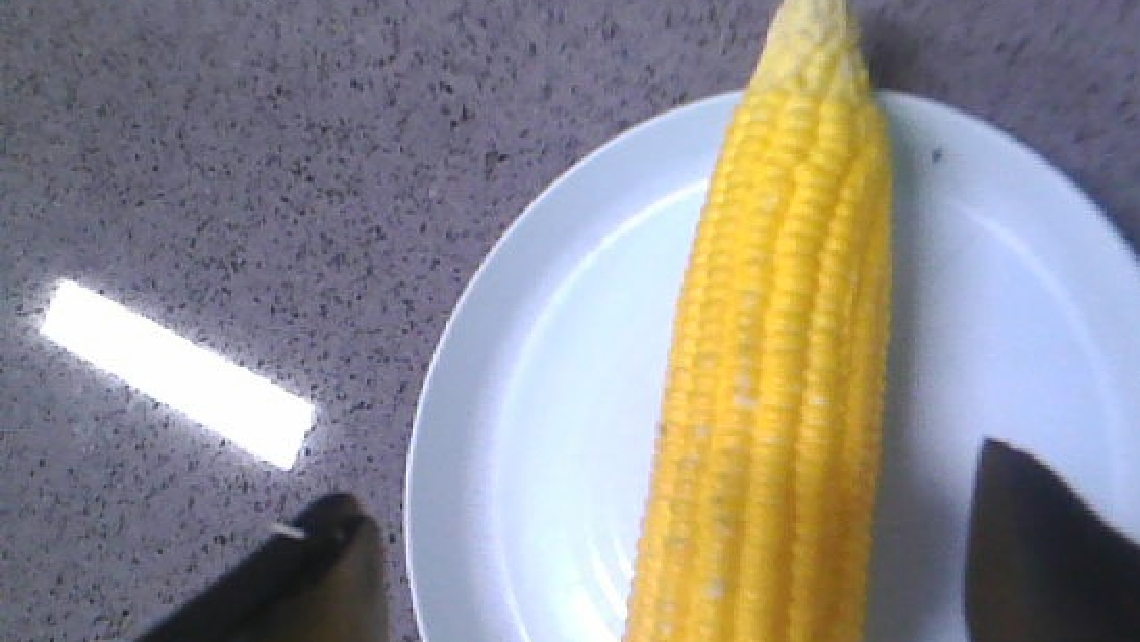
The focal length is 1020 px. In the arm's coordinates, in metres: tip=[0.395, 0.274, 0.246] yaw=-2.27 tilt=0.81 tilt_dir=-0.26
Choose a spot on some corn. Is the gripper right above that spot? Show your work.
Corn: at (747, 597)
Going straight down, the gripper lands at: (924, 610)
Gap right in the image: about -0.024 m
Gap up in the image: about 0.001 m
Image right, in the arm's axes = (cos(yaw), sin(yaw)) = (cos(-2.27), sin(-2.27)) = (-0.644, -0.765)
Image up, in the arm's axes = (-sin(yaw), cos(yaw)) = (0.765, -0.644)
Move = gap right * image right + gap up * image up = -0.024 * (-0.644, -0.765) + 0.001 * (0.765, -0.644) = (0.016, 0.018) m
Goal = tip + move = (0.395, 0.274) + (0.016, 0.018) = (0.411, 0.292) m
Distance to move = sqrt(0.016^2 + 0.018^2) = 0.024 m
Lined up (within 0.02 m)? 0.024 >= 0.02, so no
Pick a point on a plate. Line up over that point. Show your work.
Plate: at (1034, 340)
Going straight down, the gripper lands at: (924, 610)
Gap right in the image: about 0.031 m
Gap up in the image: about 0.055 m
Image right, in the arm's axes = (cos(yaw), sin(yaw)) = (cos(-2.27), sin(-2.27)) = (-0.644, -0.765)
Image up, in the arm's axes = (-sin(yaw), cos(yaw)) = (0.765, -0.644)
Move = gap right * image right + gap up * image up = 0.031 * (-0.644, -0.765) + 0.055 * (0.765, -0.644) = (0.022, -0.059) m
Goal = tip + move = (0.395, 0.274) + (0.022, -0.059) = (0.417, 0.215) m
Distance to move = sqrt(0.022^2 + (-0.059)^2) = 0.063 m
Already lined up (within 0.02 m)? 0.063 >= 0.02, so no
